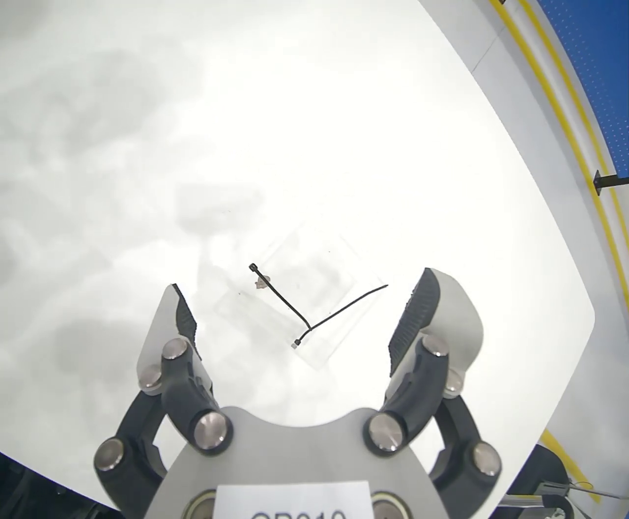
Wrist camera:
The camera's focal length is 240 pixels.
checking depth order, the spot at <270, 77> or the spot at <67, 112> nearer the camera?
spot at <67, 112>
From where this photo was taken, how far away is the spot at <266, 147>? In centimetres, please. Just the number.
20.3
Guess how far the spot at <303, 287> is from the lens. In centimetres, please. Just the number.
22.4
